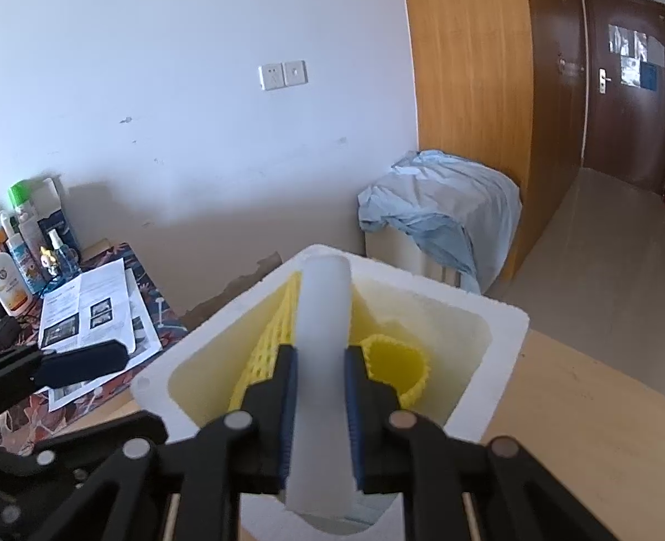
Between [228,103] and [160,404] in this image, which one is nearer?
[160,404]

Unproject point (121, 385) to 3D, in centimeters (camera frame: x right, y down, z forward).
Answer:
(-26.7, 14.8, 35.4)

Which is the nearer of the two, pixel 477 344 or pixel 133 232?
pixel 477 344

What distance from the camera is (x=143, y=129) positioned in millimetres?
736

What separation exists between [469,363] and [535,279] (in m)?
1.67

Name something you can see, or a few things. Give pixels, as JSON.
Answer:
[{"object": "tabletop", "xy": [597, 444]}]

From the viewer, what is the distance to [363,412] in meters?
0.08

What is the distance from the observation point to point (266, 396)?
0.276 ft

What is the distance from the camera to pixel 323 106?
1.11 metres

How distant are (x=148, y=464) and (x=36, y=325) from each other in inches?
26.04

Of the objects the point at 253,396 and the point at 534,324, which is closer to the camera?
the point at 253,396

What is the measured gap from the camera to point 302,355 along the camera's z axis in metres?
0.12

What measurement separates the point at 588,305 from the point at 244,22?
73.27 inches

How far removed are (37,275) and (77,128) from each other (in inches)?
14.57

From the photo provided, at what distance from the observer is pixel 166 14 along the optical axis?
63.0cm

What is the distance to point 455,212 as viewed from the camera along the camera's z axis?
1.11 metres

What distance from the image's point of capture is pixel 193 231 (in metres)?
0.96

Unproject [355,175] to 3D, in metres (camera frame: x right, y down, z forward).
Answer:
(0.095, -0.386, 1.349)
